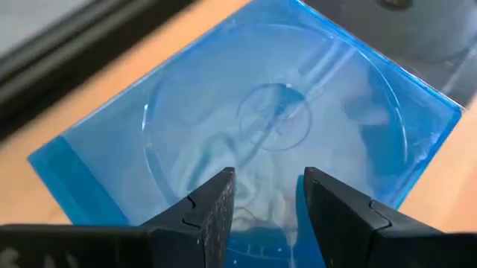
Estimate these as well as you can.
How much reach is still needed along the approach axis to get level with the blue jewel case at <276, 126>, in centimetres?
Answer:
2.9 centimetres.
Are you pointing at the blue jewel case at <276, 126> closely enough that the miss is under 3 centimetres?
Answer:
Yes.
